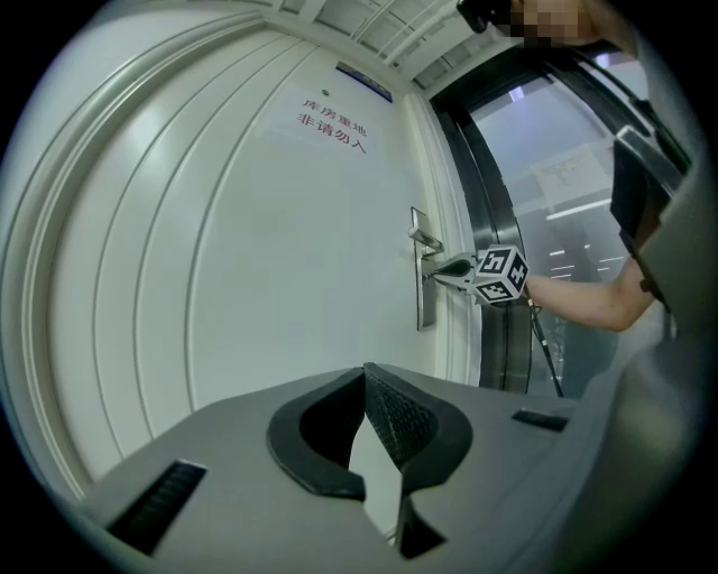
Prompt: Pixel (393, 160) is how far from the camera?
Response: 436 millimetres.

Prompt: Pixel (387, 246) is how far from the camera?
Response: 368 millimetres.

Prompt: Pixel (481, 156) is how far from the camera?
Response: 701 millimetres.

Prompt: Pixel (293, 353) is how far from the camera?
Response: 229 millimetres.

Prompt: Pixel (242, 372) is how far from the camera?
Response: 186 millimetres.

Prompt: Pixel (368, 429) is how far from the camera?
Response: 269 millimetres.

